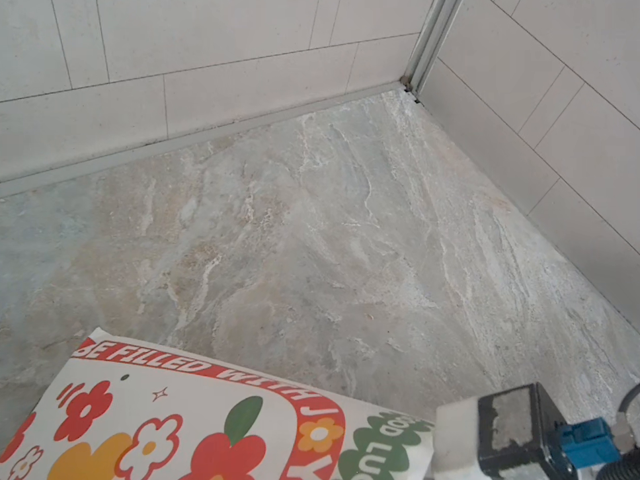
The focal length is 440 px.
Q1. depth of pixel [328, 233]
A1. 22.1 inches

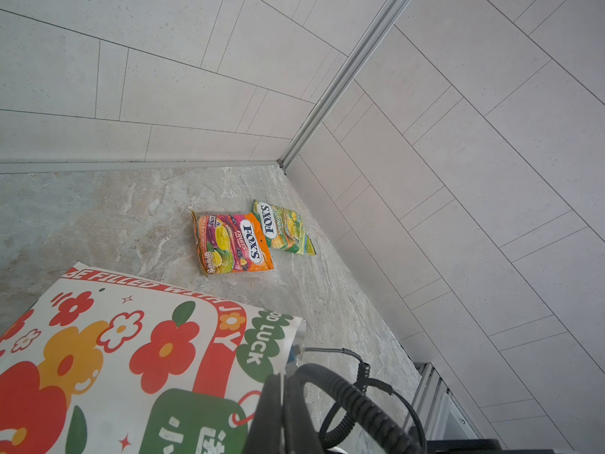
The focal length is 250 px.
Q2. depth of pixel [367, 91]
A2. 28.8 inches

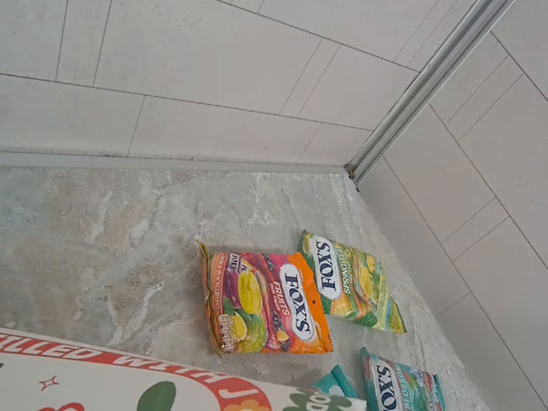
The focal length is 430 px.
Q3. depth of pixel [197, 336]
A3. 18.3 inches

